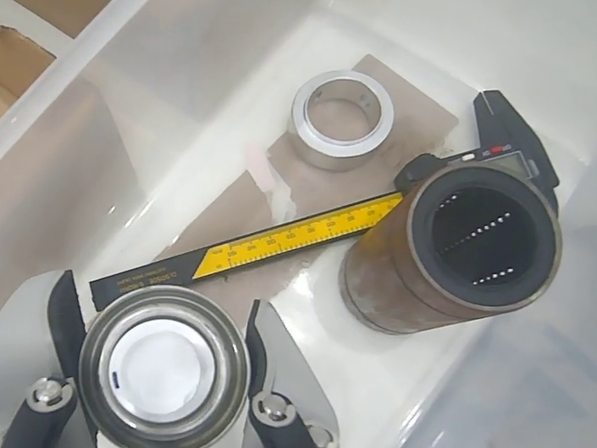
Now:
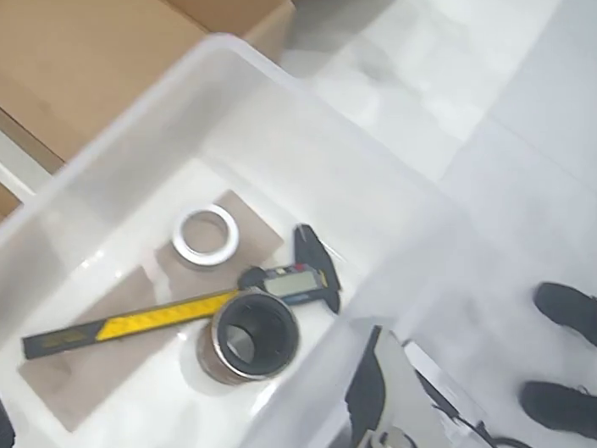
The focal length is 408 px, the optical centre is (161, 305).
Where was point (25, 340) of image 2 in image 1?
[94, 285]
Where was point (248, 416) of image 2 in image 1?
[430, 380]
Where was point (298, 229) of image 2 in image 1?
[480, 98]
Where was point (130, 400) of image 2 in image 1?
hidden
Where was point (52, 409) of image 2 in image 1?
hidden
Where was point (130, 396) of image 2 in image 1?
hidden
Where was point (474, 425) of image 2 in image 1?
out of view
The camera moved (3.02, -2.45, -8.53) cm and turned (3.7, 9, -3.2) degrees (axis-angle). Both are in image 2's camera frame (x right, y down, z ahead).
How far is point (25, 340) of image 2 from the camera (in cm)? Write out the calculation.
Same point in image 1: (94, 285)
Lens distortion: small
With the camera's turn undone = (94, 285) rotated by (-3.7, -9, 3.2) degrees = (27, 305)
Disparity in y = 305 - 340 = -35 px
Pixels from centre = 305 - 305 = 0 px
Depth = (focal length * move down - pixels from centre * move ahead) / disparity = (408 * (-2.45) - 0 * (-8.53)) / (-35) = (-999.6 - 0) / (-35) = -999.6 / (-35) = 28.6 cm
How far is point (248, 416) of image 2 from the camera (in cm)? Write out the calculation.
Same point in image 1: (430, 380)
Lens distortion: small
With the camera's turn undone = (430, 380) rotated by (-3.7, -9, 3.2) degrees = (344, 412)
Disparity in x = 344 - 248 = 96 px
Pixels from centre = 344 - 161 = 183 px
Depth = (focal length * move right - pixels from centre * move ahead) / disparity = (408 * 3.02 - 183 * (-8.53)) / 96 = (1232.16 - (-1560.99)) / 96 = 2793.15 / 96 = 29.1 cm
